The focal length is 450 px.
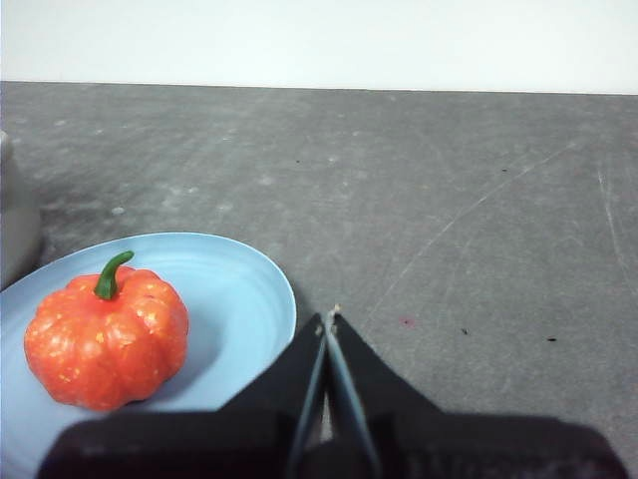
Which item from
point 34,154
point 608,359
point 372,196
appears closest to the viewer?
point 608,359

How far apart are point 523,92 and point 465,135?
210 mm

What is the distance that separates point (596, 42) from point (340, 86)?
0.378 meters

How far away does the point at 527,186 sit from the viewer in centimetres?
44.4

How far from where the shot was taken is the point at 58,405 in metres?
0.250

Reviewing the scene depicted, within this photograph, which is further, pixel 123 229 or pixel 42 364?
pixel 123 229

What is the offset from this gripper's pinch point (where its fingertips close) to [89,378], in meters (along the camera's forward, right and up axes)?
(0.083, -0.114, -0.042)

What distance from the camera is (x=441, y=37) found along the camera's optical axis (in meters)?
0.677

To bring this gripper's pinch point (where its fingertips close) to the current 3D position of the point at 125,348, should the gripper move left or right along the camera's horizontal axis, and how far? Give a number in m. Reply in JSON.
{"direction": "left", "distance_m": 0.099}

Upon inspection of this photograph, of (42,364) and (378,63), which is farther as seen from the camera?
(378,63)

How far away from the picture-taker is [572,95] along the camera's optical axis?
67.6cm

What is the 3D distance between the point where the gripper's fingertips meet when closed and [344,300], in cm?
18.5

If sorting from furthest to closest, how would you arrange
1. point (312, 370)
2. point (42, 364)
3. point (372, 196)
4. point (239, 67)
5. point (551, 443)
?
point (239, 67)
point (372, 196)
point (42, 364)
point (312, 370)
point (551, 443)

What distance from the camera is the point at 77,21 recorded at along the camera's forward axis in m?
0.760

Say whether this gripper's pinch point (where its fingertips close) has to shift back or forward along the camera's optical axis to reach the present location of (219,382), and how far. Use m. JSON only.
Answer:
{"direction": "forward", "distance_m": 0.126}

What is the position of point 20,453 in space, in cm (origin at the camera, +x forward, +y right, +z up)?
(22.6, -15.5, -10.9)

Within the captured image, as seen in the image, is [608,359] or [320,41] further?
[320,41]

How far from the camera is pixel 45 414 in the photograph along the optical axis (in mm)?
245

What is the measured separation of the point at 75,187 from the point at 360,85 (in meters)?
0.460

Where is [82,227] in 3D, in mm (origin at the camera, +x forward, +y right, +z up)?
(408, -221, 10)

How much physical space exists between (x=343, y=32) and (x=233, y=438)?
731 mm

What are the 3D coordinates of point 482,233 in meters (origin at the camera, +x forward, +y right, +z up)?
(0.380, 0.132, 0.004)

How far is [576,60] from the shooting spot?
0.660 metres

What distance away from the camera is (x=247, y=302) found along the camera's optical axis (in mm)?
312

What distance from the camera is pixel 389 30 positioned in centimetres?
68.5

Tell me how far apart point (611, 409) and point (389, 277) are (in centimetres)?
15.5

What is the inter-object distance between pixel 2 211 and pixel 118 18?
59.0 centimetres
